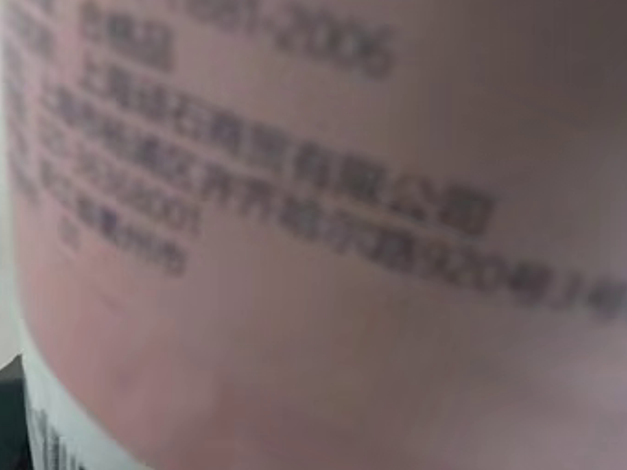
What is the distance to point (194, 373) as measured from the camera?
5.1cm

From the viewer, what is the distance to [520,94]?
0.042m

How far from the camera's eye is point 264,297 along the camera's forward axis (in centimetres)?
4.8

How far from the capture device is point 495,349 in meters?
0.048

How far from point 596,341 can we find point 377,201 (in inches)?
0.66

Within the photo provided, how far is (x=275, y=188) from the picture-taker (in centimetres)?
4.6

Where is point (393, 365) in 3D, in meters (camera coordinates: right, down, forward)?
(0.005, 0.009, 0.048)

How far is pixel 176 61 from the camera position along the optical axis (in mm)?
45

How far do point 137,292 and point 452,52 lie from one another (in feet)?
0.086

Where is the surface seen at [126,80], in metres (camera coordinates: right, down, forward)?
(-0.012, -0.010, 0.047)

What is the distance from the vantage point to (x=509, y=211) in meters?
0.044

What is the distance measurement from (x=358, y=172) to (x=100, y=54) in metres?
0.019

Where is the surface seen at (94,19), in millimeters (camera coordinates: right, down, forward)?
(-14, -14, 47)

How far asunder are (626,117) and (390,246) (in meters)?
0.015

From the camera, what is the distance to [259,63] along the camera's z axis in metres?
0.044

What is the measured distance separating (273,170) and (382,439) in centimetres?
2.0

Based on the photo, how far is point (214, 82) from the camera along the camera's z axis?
0.045 metres
